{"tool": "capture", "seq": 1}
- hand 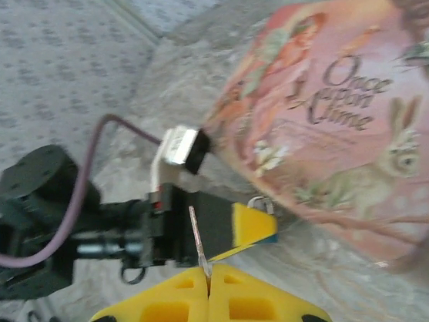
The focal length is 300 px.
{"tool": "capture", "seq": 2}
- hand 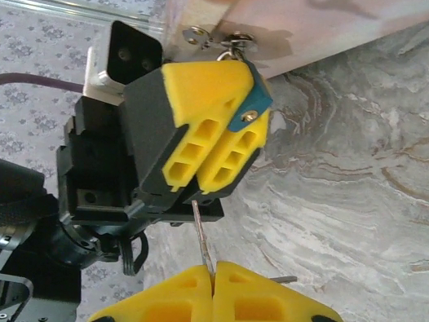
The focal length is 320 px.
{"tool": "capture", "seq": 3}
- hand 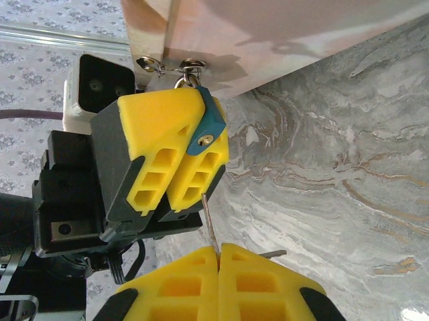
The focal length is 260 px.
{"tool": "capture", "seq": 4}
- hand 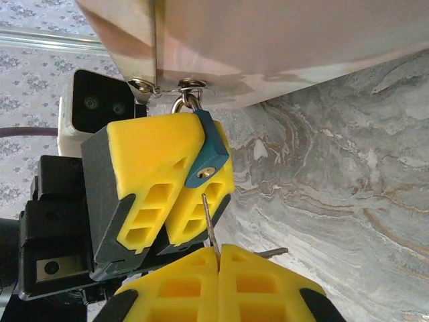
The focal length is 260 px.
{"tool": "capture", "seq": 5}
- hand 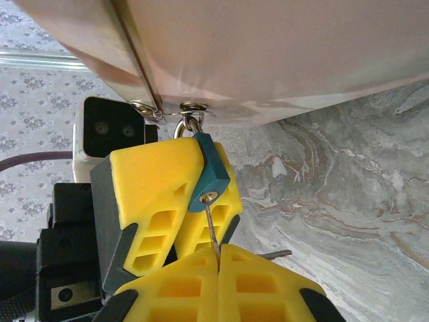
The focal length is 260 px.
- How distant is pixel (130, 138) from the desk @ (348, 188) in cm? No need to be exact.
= 14
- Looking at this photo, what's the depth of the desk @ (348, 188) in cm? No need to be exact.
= 16
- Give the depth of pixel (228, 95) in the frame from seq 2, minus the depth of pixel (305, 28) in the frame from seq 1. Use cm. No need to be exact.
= -12
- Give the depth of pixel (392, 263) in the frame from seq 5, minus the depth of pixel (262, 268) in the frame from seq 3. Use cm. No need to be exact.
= 6
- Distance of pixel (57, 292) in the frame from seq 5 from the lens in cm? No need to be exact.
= 12
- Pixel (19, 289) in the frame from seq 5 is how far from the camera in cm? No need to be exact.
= 16
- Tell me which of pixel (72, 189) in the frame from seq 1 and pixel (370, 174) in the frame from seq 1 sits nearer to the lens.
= pixel (370, 174) in the frame from seq 1
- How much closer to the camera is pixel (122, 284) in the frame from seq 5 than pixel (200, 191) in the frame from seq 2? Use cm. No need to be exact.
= 6
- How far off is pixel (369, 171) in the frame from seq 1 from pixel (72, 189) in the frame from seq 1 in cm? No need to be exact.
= 22
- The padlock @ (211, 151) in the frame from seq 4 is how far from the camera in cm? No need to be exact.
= 10
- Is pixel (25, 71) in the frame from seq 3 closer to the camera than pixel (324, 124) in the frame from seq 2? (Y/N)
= N.
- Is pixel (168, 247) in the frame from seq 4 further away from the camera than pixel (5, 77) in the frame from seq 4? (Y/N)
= N.
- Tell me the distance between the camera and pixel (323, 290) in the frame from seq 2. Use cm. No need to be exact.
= 20
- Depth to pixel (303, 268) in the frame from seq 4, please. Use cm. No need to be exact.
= 18
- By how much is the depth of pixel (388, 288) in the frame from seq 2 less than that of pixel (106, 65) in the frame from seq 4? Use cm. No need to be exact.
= 60
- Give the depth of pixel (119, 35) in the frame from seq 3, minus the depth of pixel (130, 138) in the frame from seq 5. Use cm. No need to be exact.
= 58
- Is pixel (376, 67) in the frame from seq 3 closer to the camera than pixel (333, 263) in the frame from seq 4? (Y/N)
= Y.
